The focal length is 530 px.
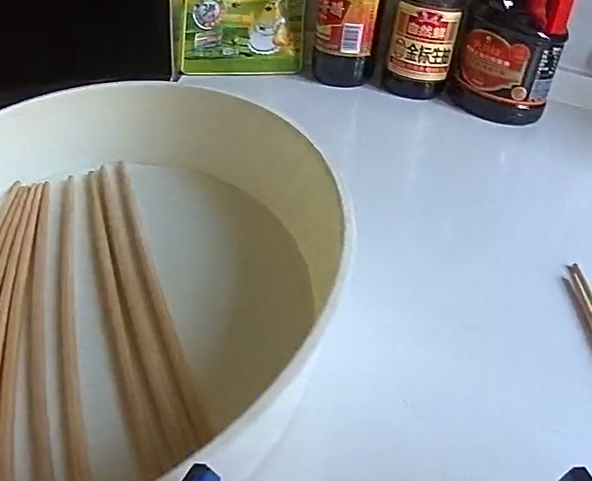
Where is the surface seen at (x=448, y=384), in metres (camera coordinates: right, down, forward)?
(0.076, 0.072, 0.247)

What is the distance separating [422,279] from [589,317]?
0.352 ft

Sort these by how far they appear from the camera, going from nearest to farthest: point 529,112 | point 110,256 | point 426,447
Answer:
point 426,447 → point 110,256 → point 529,112

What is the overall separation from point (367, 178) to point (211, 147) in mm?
125

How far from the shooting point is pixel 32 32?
473mm

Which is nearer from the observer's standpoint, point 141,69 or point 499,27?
point 499,27

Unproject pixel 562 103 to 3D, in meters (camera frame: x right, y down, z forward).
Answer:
(0.303, -0.174, 0.550)

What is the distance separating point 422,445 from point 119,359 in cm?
14.5

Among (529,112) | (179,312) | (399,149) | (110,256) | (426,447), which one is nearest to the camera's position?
(426,447)

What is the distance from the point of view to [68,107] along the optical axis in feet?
1.047

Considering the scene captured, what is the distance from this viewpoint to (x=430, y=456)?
216 mm

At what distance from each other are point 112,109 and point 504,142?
0.334m

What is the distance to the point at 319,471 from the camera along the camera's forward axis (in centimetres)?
21.1

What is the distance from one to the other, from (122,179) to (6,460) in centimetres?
19.6

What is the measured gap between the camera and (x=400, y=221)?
1.149ft

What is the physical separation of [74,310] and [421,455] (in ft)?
0.604

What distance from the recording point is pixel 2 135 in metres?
0.307

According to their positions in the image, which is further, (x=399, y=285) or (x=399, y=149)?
(x=399, y=149)

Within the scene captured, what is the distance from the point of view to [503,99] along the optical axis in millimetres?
466

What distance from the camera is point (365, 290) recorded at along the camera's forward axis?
0.978 feet

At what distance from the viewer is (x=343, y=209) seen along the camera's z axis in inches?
8.46

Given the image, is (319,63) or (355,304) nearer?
(355,304)

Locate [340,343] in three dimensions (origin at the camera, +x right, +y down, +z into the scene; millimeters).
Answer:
(23, 53, 267)
